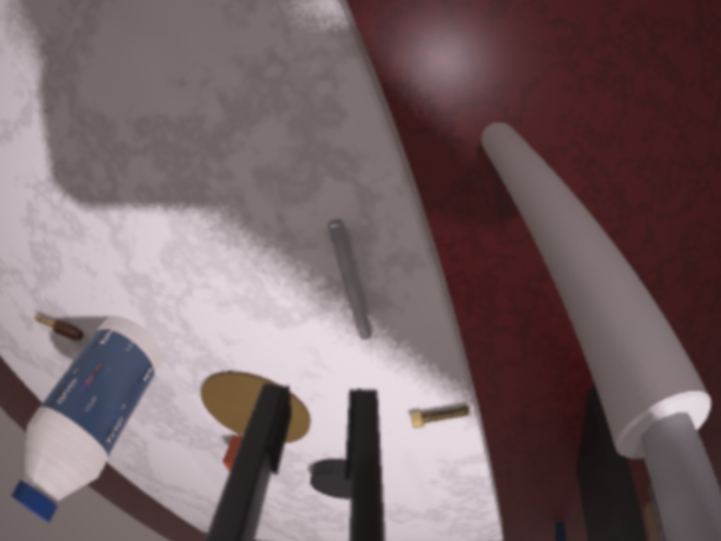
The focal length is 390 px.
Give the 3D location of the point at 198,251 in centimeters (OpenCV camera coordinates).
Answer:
(-9.2, -1.1, 20.9)

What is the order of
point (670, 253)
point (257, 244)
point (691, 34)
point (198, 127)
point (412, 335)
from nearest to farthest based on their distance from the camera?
point (198, 127) < point (257, 244) < point (412, 335) < point (691, 34) < point (670, 253)

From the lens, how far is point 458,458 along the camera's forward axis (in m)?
0.296

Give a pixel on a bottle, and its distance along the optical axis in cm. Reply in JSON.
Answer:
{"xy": [86, 413], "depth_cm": 18.8}

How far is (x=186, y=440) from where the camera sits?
347 mm

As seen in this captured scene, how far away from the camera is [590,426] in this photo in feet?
4.377

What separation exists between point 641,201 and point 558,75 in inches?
17.59

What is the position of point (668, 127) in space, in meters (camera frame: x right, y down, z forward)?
(0.833, -0.398, 0.777)

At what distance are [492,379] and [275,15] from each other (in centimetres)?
143.9

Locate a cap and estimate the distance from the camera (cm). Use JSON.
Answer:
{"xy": [330, 477], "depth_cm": 30.9}

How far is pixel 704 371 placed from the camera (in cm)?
122.3

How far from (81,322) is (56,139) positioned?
16.1 cm

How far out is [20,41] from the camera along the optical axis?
13.9 centimetres

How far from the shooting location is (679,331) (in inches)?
44.58

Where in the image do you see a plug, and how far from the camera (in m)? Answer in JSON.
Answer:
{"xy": [61, 328], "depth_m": 0.260}

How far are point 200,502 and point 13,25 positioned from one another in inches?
23.29

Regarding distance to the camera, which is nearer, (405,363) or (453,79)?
(405,363)

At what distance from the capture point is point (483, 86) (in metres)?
0.830

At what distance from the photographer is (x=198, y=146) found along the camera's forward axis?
0.173 metres

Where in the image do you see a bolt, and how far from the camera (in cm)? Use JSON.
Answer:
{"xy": [438, 415], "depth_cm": 25.2}

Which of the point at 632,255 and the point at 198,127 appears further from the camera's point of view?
the point at 632,255

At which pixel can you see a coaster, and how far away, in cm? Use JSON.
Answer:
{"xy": [237, 399], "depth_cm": 27.9}
